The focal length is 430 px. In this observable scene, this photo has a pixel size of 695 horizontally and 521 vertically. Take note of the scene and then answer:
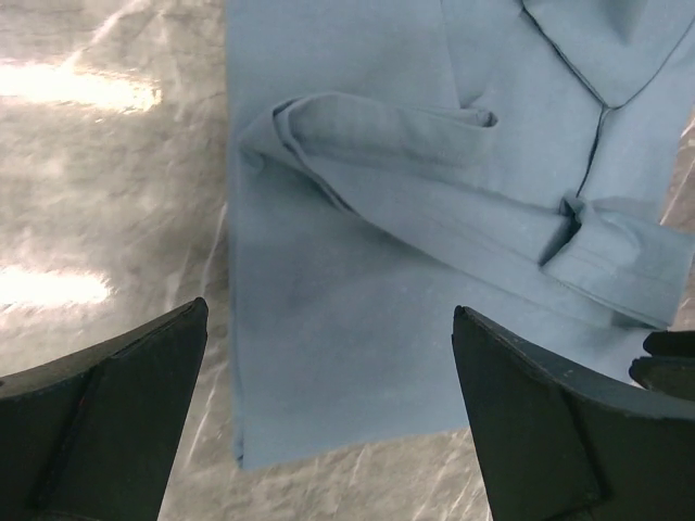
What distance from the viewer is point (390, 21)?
0.652 feet

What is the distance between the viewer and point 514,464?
95mm

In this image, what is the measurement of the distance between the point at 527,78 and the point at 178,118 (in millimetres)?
186

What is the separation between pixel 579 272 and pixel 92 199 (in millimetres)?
274

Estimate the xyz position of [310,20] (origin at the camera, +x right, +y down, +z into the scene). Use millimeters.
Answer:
(-16, -107, 186)

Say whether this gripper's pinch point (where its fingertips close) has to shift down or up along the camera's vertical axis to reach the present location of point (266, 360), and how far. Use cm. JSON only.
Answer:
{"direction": "down", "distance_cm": 3.4}

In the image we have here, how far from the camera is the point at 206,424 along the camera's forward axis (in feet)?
0.726

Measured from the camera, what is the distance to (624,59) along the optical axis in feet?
0.838

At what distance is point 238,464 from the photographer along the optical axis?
22.8 centimetres

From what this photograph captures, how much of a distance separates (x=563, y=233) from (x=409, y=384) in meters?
0.138

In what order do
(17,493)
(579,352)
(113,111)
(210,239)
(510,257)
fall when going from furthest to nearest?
(579,352) → (510,257) → (210,239) → (113,111) → (17,493)

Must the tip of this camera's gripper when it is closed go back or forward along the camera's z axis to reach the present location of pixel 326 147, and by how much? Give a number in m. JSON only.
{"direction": "forward", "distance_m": 0.046}

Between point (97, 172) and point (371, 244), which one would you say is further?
point (371, 244)

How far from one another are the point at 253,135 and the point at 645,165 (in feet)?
0.883

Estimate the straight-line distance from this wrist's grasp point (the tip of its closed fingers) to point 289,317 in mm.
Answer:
76

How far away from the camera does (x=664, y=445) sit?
51 millimetres

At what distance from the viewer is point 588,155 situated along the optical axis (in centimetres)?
26.8

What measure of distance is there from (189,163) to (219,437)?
0.470 feet

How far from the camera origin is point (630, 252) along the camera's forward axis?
0.274m

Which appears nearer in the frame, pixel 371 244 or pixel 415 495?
pixel 371 244

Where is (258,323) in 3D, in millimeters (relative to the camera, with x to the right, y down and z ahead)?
(-44, 31, 216)

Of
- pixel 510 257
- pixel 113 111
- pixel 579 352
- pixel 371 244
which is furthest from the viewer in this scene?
pixel 579 352

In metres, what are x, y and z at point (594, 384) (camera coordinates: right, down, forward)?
(0.047, 0.023, 0.080)

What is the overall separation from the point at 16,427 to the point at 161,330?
0.050 metres

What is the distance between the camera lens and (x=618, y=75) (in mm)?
257

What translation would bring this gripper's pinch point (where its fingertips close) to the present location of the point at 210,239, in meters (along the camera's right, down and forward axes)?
(-0.057, -0.029, 0.047)

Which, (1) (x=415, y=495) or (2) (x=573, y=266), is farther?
(1) (x=415, y=495)
